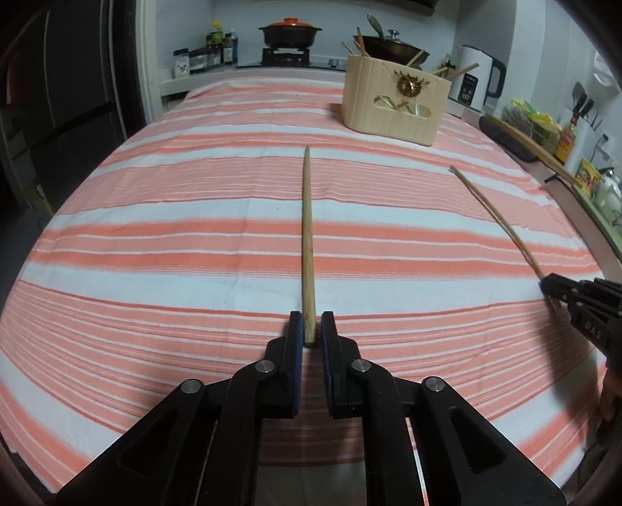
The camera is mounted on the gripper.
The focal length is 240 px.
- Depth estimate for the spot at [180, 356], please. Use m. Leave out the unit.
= 0.11
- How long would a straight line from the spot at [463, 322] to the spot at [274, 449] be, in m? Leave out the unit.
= 0.14
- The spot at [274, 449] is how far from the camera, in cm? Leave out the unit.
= 8
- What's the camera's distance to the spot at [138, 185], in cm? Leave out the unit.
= 21
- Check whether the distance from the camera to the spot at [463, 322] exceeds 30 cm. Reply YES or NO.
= NO
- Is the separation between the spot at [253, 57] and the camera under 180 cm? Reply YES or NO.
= YES
